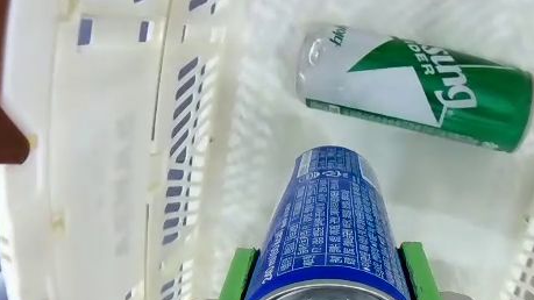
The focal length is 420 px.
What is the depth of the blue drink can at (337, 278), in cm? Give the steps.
Physical size: about 4.4 cm
Edges: (250, 278), (405, 278)
Apparent size = 405 - 250 = 155 px
Distance = focal length * physical size / apparent size = 420 * 4.4 / 155 = 11.9 cm
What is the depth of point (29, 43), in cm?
10.5
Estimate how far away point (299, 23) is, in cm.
27.3
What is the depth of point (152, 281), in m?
0.240
